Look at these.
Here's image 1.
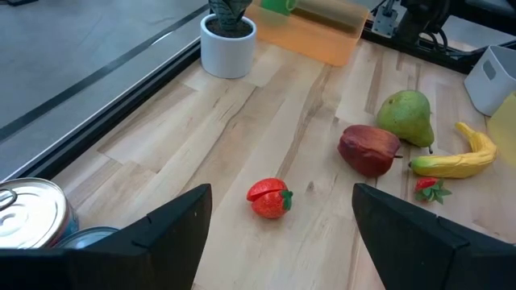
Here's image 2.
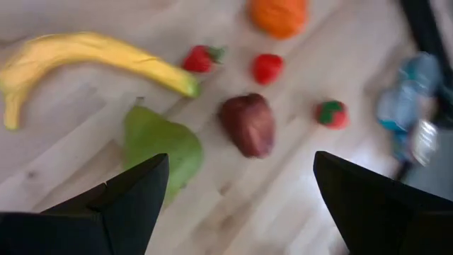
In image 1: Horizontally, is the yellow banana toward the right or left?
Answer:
right
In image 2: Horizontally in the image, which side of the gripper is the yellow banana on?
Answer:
left
